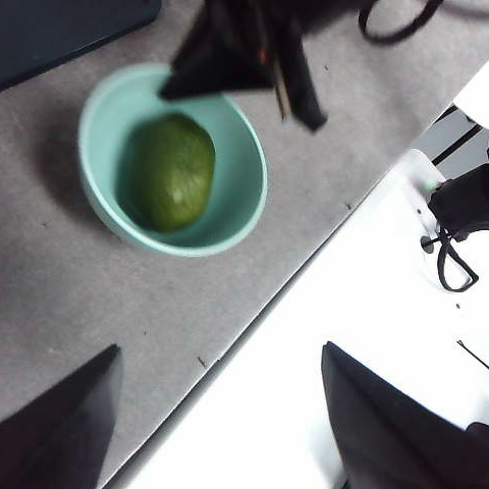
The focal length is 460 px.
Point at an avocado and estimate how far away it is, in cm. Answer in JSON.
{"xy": [172, 170], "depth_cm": 29.5}
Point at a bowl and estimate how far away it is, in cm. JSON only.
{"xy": [235, 220], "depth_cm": 31.9}
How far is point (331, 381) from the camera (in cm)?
10.9
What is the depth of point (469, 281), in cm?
49.9
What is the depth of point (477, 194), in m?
0.434
